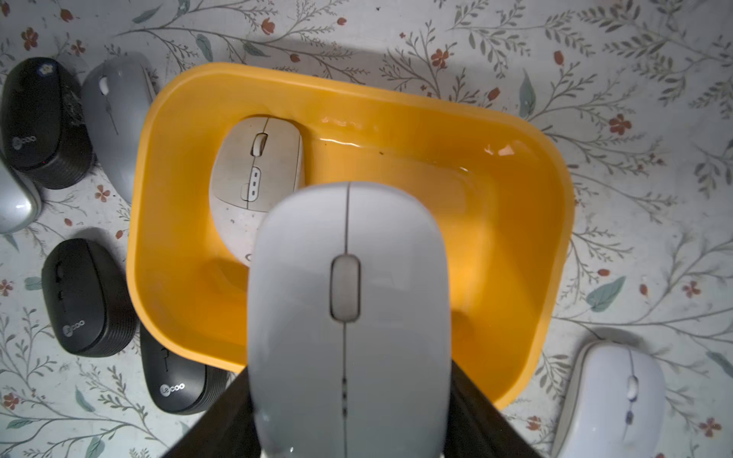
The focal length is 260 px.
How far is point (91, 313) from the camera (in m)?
0.21
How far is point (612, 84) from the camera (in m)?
0.19
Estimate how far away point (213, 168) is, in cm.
17.5
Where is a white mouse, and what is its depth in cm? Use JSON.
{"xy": [258, 175], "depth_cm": 17.5}
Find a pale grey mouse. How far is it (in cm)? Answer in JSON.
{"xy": [118, 92], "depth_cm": 19.8}
